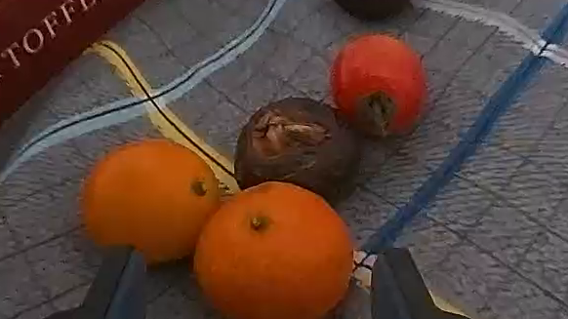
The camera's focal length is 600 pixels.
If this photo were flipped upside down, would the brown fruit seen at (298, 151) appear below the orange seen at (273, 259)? yes
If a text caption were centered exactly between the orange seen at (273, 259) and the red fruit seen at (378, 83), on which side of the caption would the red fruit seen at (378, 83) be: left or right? right
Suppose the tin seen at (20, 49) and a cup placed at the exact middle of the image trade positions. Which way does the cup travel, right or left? left
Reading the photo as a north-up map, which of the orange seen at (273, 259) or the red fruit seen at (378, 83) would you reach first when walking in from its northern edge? the red fruit
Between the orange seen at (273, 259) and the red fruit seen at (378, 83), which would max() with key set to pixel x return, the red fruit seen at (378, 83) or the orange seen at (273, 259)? the red fruit
